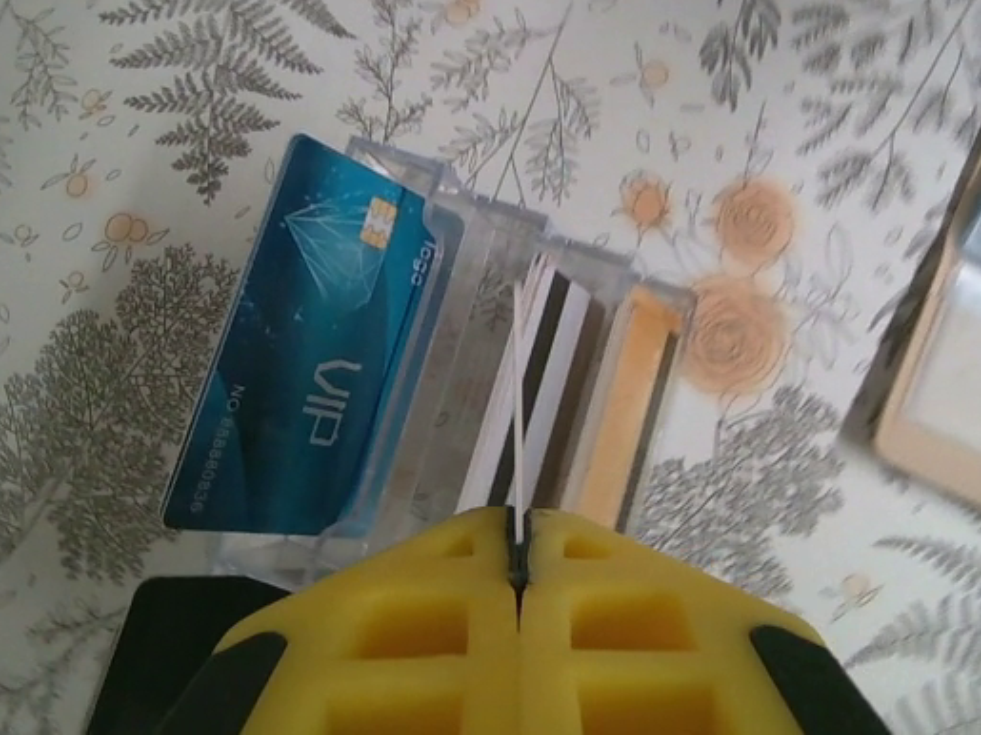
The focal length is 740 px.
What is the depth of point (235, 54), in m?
0.282
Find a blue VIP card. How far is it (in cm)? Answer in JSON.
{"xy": [296, 393], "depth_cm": 16.5}
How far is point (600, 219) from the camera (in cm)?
26.4
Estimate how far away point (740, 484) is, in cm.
24.9
